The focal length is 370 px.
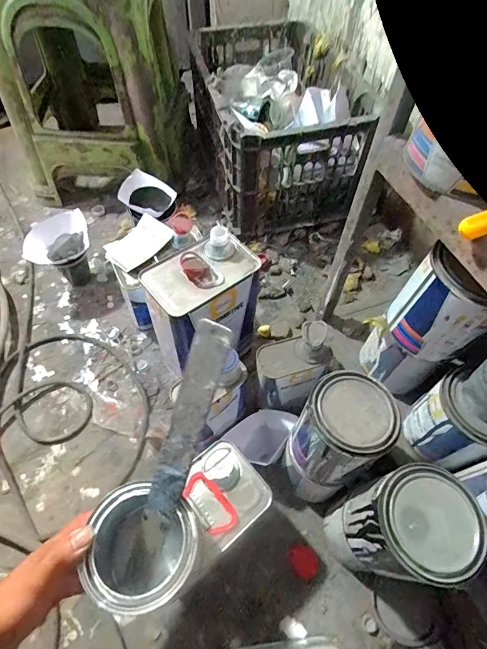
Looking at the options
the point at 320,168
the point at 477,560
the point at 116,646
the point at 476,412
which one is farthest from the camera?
the point at 320,168

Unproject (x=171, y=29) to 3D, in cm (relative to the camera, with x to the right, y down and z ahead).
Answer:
(-24.7, -101.5, 127.7)

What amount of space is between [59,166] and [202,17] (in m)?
0.83

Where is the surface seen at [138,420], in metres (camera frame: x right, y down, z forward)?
(-0.198, 0.181, 0.700)

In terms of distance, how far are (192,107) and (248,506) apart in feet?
3.80

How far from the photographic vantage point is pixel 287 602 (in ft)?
1.80

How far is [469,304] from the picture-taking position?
0.38 meters

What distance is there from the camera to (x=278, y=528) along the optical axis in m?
0.60

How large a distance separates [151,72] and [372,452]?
85.8cm

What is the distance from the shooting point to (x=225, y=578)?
558mm

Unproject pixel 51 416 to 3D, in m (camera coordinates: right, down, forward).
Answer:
(-0.363, 0.174, 0.701)

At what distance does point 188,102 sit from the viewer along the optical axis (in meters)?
1.15

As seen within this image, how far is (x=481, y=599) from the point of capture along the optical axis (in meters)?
0.47

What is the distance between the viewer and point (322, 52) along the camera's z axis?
0.95 metres

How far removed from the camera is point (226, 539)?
0.47 m

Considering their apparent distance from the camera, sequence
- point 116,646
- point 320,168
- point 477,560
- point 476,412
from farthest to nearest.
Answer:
point 320,168, point 116,646, point 476,412, point 477,560

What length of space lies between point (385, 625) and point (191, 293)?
0.55 meters

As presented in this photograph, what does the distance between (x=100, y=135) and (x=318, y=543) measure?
3.092ft

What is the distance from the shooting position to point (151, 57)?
82.8 centimetres

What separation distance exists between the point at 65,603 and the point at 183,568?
1.125 ft

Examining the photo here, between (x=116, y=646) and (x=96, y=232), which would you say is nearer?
(x=116, y=646)

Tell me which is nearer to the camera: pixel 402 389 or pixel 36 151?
pixel 402 389

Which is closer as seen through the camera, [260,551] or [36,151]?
[260,551]
